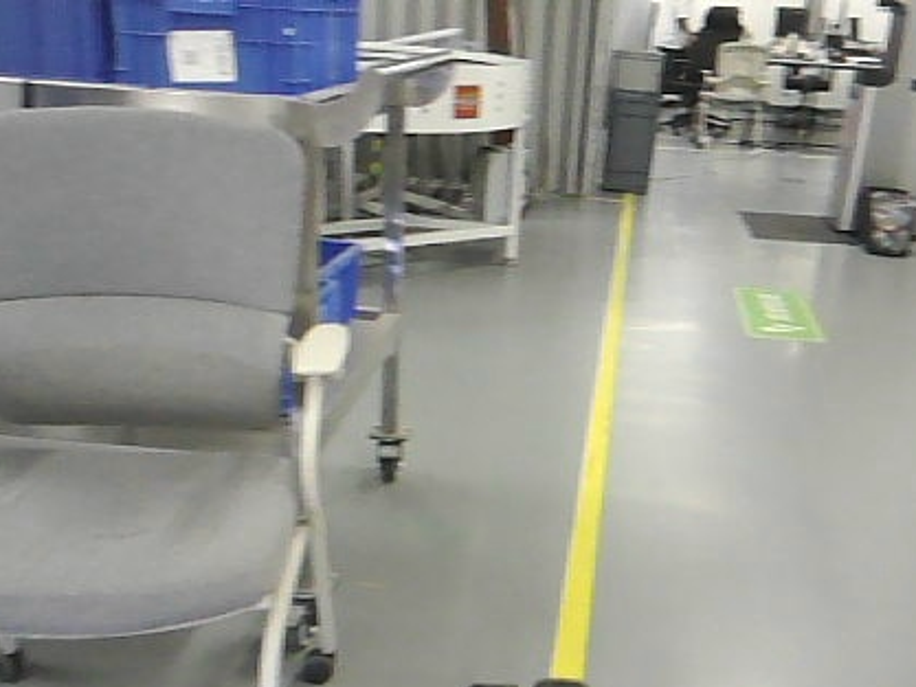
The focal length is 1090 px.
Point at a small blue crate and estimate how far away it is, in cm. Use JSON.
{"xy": [214, 44], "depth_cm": 168.8}
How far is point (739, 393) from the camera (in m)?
3.281
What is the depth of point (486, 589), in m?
2.100
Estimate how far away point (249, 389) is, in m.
1.522
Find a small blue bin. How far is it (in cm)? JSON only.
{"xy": [25, 38], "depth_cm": 169.1}
